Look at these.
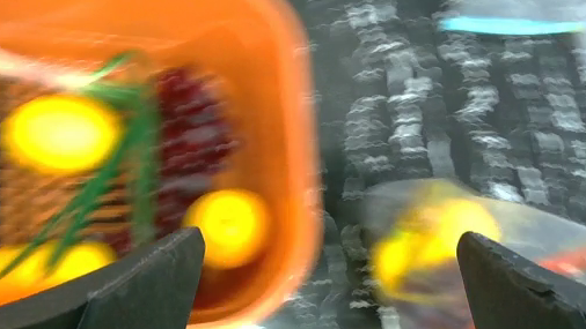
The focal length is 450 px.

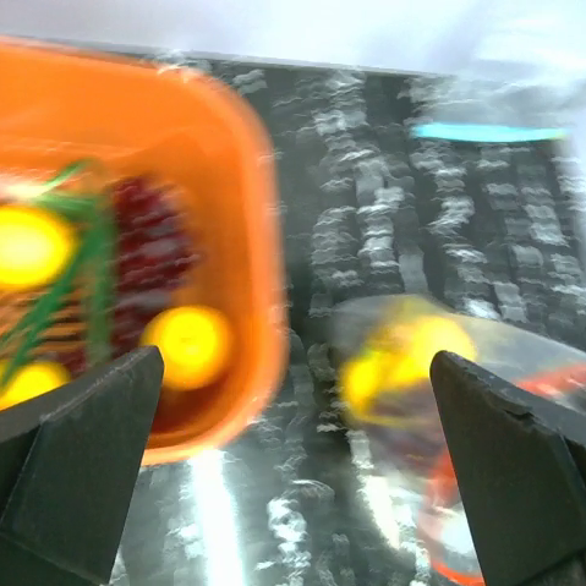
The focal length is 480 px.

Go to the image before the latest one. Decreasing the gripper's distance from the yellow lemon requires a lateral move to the left.
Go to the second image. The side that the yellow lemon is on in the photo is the left.
